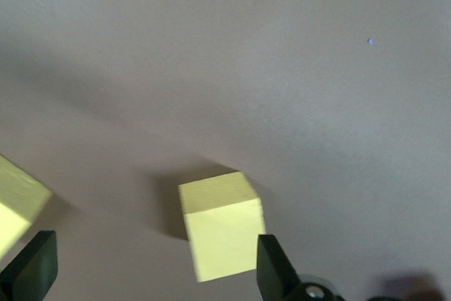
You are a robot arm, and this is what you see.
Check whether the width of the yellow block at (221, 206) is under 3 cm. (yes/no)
No.

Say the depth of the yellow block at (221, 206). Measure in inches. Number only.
10.4

